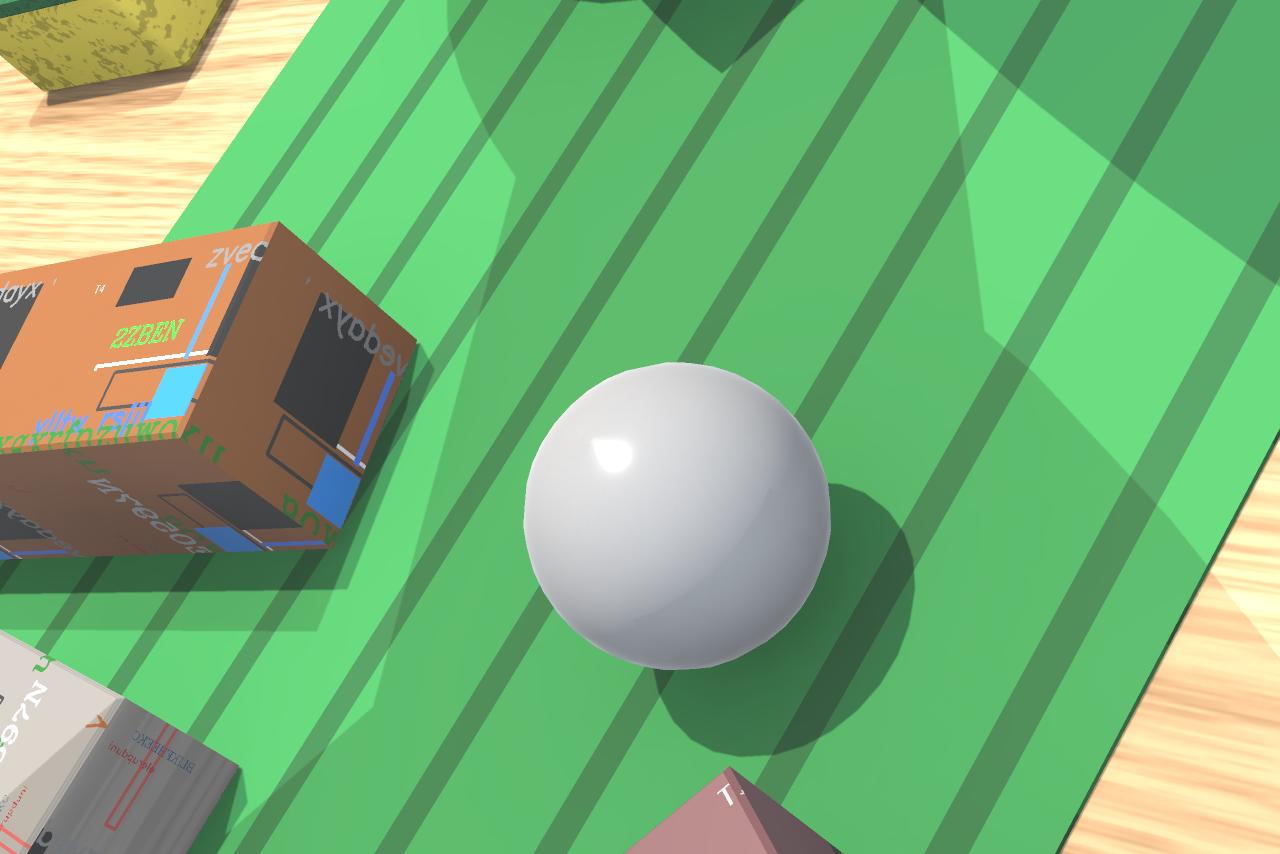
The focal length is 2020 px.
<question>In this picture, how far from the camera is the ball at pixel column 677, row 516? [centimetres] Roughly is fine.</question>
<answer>26 cm</answer>
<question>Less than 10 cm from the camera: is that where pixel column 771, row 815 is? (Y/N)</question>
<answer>N</answer>
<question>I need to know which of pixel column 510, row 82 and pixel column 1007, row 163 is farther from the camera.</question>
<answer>pixel column 510, row 82</answer>
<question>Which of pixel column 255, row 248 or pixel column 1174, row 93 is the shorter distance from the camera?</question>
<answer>pixel column 1174, row 93</answer>
